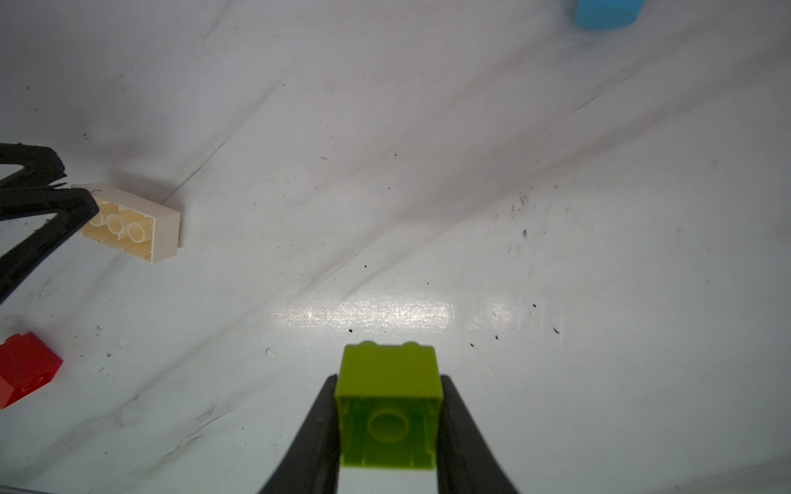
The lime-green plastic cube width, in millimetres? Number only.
30
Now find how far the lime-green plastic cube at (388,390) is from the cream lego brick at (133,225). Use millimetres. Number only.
200
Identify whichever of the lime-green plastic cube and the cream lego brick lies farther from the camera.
cream lego brick
